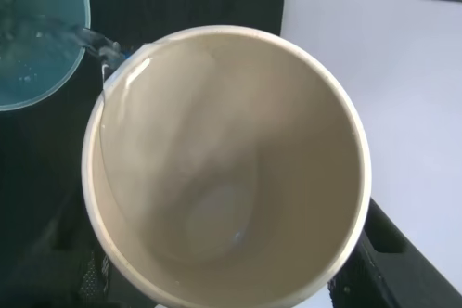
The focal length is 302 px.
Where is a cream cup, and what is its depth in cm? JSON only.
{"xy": [227, 167], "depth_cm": 12.0}
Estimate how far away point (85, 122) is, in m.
0.257
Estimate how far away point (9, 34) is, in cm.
16.4
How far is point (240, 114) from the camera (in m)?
0.110
